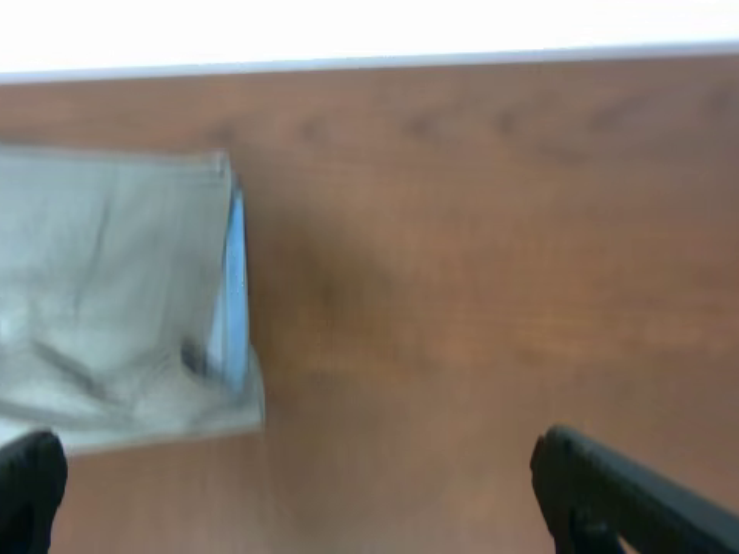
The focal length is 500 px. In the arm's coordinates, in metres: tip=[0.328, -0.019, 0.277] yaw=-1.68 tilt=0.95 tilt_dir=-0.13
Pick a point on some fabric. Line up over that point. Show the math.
Fabric: at (39, 323)
Spot straight below the gripper: (283, 522)
Offset right in the picture ≈ -0.191 m
Offset up in the picture ≈ 0.133 m
Picture right, in the arm's axes = (cos(yaw), sin(yaw)) = (cos(-1.68), sin(-1.68)) = (-0.109, -0.994)
Picture up, in the arm's axes = (-sin(yaw), cos(yaw)) = (0.994, -0.109)
Move = offset right × picture right + offset up × picture up = -0.191 × (-0.109, -0.994) + 0.133 × (0.994, -0.109) = (0.153, 0.175) m
Target = tip + move = (0.328, -0.019) + (0.153, 0.175) = (0.481, 0.156) m
Distance to move = √(0.153² + 0.175²) = 0.232 m
Lined up before moving (within 0.02 m)? 0.232 ≥ 0.02, so no
